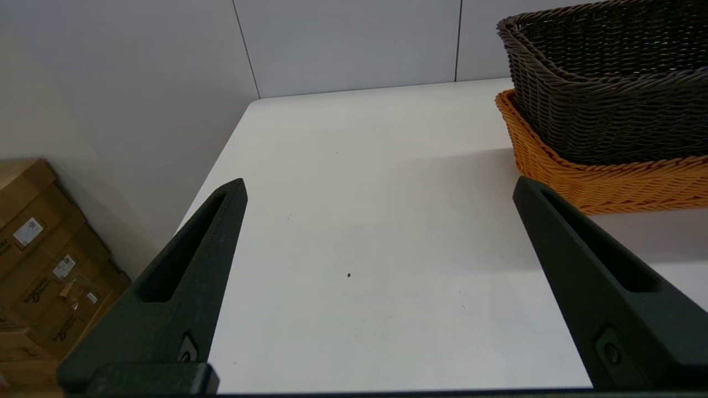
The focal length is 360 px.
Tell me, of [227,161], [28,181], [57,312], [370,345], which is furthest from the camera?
[57,312]

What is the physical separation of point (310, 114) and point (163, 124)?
0.346 meters

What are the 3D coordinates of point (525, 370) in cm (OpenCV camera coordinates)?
(13.2, 13.2, 28.1)

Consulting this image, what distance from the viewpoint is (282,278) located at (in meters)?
0.370

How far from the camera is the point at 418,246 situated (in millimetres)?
390

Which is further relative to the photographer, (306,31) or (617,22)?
(306,31)

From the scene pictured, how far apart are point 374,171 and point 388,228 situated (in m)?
0.114

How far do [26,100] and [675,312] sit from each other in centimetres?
102.4

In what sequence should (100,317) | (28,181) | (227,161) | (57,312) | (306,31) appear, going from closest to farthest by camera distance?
(227,161) < (306,31) < (28,181) < (57,312) < (100,317)

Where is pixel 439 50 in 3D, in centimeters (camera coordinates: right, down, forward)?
(14.9, -28.7, 66.4)

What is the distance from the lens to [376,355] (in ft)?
0.985

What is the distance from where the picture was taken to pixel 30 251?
2.636 ft

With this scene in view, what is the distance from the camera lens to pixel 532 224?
0.111 meters

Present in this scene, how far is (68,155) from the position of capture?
81.7 cm

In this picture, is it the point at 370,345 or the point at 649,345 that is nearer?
the point at 649,345

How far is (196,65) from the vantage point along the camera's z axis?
0.678m

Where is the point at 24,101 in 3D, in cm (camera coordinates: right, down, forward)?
(-69.2, -21.2, 73.0)

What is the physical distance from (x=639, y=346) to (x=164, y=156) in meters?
0.904

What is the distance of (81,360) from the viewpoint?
62 mm

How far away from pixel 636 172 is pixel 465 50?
43.3cm

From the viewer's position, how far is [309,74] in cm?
69.4

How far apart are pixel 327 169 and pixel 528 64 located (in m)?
0.284

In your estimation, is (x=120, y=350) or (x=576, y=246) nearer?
(x=120, y=350)
